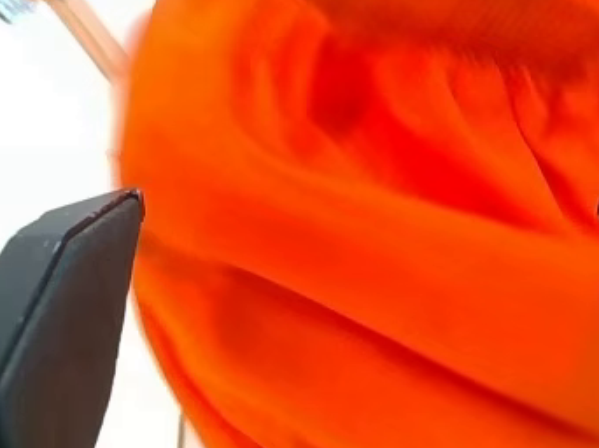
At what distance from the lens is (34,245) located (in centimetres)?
8.1

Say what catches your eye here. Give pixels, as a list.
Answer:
- cloth (414, 247)

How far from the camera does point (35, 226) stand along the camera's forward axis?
86mm

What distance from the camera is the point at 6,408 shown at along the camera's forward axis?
0.065 meters

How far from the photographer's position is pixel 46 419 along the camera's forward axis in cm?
7.2
